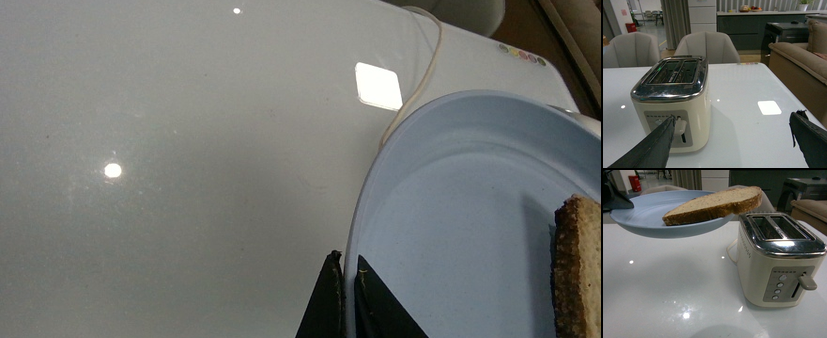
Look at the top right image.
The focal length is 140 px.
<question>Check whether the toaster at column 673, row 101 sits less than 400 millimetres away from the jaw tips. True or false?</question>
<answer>true</answer>
